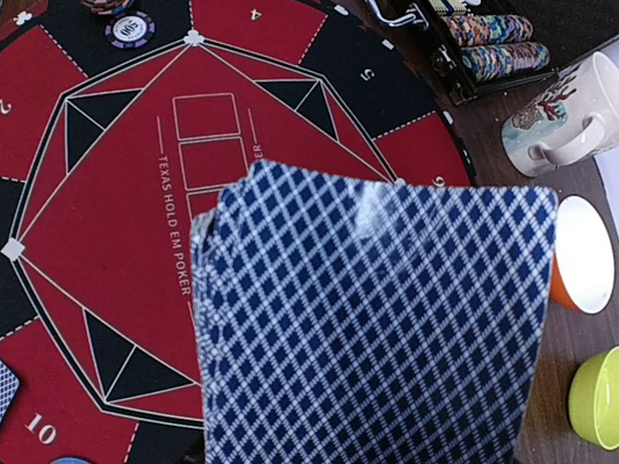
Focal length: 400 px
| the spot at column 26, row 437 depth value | 176 millimeters |
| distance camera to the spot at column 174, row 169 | 253 millimeters |
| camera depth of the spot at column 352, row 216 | 67 millimeters |
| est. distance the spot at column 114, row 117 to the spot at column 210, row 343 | 236 millimeters |
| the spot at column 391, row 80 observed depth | 342 millimeters |
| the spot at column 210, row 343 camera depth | 65 millimeters |
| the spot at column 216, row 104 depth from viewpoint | 274 millimeters |
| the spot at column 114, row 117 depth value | 244 millimeters |
